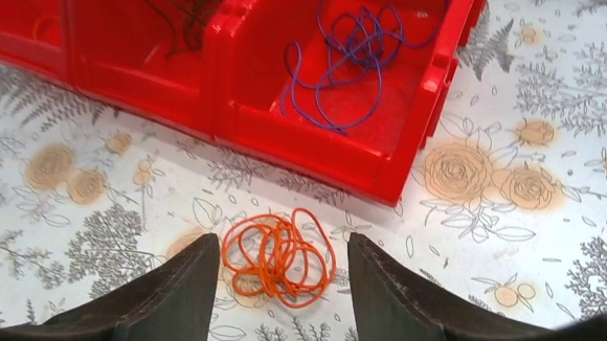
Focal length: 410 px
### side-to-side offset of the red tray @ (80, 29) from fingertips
13.7cm left

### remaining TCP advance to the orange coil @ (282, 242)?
5.5cm

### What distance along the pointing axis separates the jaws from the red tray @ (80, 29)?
17.6cm

